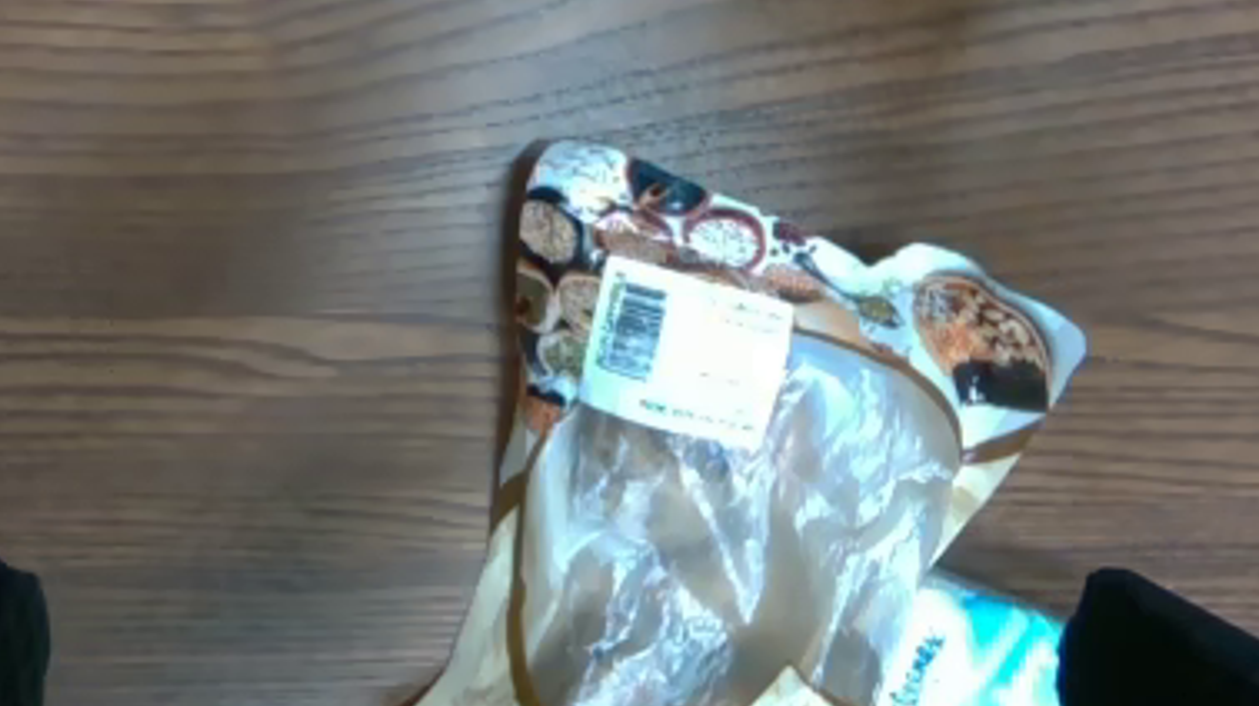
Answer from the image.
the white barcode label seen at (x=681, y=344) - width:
4.9 cm.
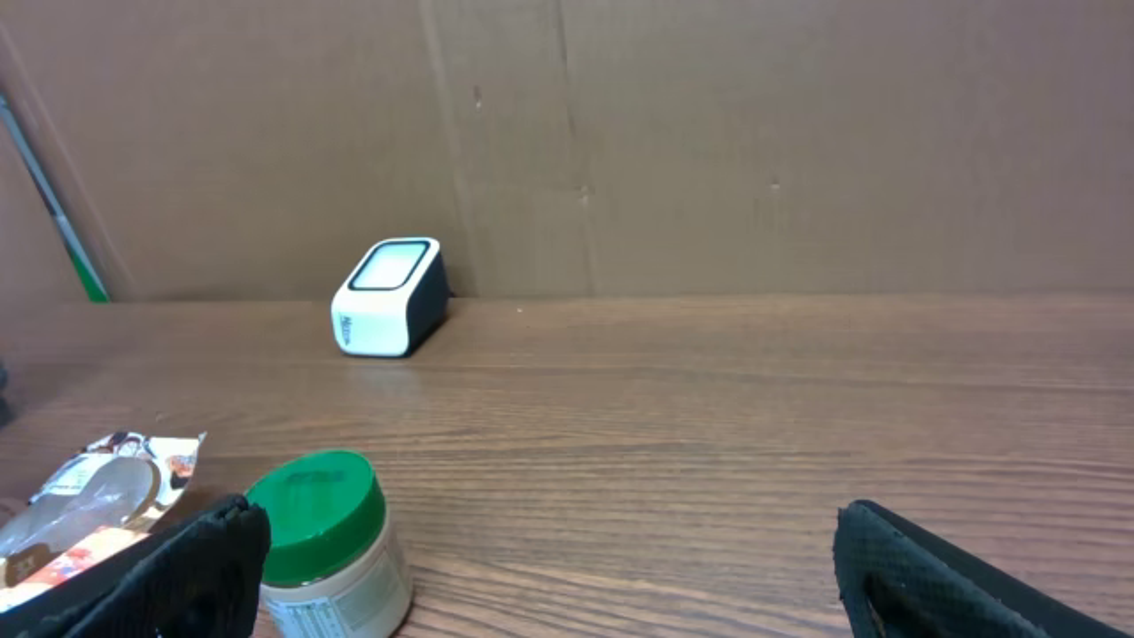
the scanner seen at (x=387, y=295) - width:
12.0 cm.
